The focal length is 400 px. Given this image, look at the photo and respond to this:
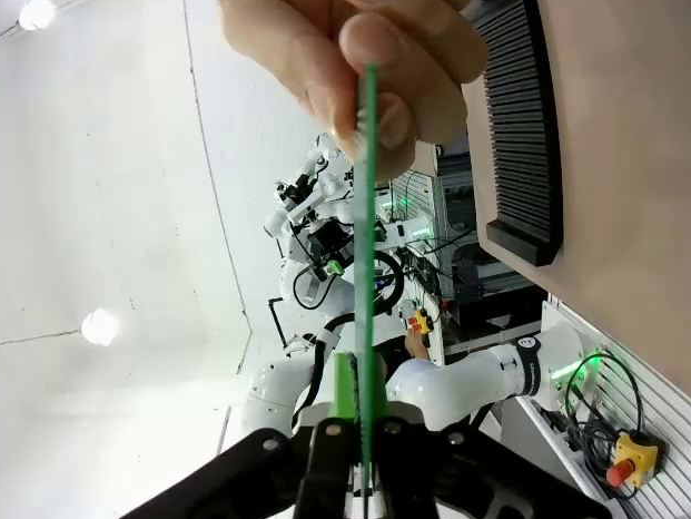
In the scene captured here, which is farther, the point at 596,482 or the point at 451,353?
the point at 451,353

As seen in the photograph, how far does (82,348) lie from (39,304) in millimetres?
914

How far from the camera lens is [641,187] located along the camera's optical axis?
344mm

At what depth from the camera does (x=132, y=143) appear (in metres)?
4.23

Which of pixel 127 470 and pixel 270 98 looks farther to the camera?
pixel 270 98

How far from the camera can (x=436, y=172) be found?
5.384 feet

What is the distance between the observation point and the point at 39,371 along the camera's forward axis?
13.669 ft

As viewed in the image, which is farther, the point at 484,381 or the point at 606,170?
the point at 484,381

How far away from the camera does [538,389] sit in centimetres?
72.6

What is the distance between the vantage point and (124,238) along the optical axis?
4596 millimetres

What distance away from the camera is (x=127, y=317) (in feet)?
16.14

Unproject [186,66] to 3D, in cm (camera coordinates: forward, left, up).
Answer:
(401.1, 183.8, 223.7)

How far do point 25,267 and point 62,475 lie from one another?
2.92 meters

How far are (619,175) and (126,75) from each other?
5074 millimetres

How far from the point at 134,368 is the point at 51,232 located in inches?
85.37

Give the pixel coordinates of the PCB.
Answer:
(369,270)

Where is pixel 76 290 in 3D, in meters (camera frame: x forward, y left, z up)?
(4.624, 3.698, -0.408)

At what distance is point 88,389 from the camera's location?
4364 mm
